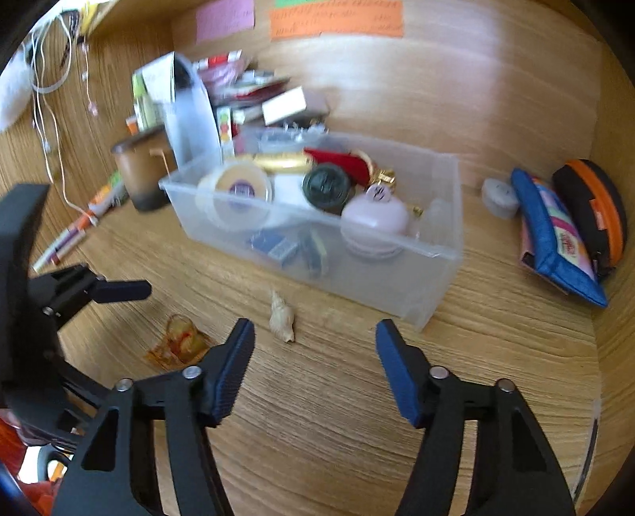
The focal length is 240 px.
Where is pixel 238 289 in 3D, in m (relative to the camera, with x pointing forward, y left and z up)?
(0.199, 0.064, -0.022)

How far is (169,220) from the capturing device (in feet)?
0.920

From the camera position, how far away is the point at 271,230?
0.168 meters

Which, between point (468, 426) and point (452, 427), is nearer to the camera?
point (452, 427)

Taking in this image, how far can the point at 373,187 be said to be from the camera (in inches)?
7.44

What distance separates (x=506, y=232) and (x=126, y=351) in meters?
0.428

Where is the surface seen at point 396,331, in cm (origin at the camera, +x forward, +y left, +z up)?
(10.3, -3.7, -3.0)

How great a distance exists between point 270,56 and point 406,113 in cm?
24.5

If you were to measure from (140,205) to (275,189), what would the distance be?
225 mm

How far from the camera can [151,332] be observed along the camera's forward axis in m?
0.168

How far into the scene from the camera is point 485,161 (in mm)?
271

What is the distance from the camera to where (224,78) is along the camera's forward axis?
0.266m

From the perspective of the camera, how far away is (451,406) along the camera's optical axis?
0.055m

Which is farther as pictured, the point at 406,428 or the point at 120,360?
the point at 120,360

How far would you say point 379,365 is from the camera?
0.489 ft

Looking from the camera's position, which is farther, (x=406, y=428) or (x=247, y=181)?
(x=247, y=181)

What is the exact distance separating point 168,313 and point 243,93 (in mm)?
281
